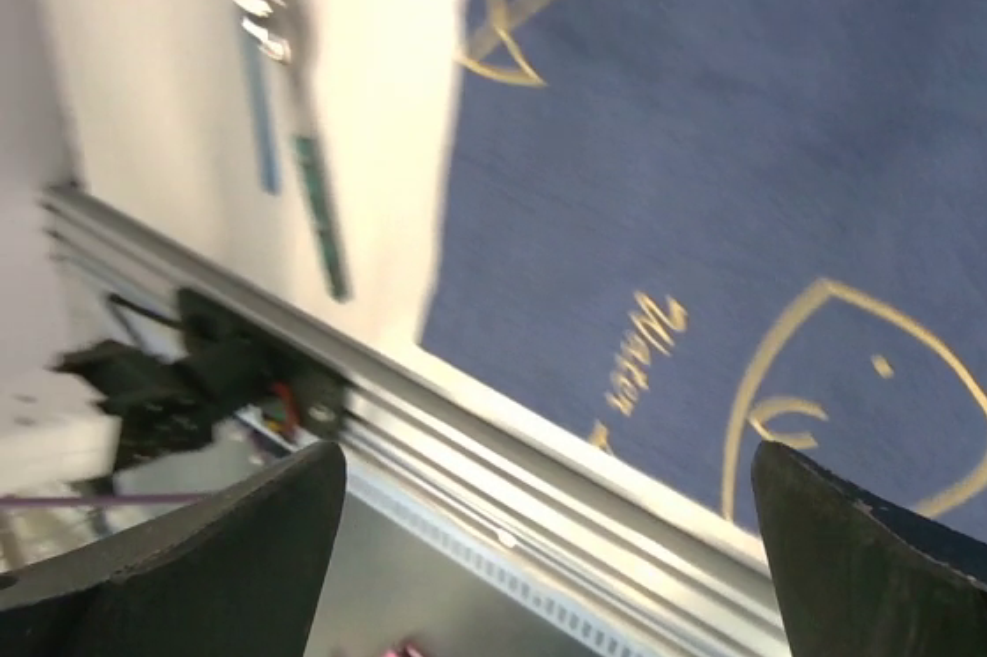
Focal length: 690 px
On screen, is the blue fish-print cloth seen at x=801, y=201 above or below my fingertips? above
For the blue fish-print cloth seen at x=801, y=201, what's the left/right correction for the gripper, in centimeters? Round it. right: 11 centimeters
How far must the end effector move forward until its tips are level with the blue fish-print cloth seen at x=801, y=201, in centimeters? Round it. roughly 17 centimeters
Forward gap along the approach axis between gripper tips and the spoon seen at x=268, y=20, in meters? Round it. roughly 0.33 meters
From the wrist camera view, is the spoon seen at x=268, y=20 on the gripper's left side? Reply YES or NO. YES
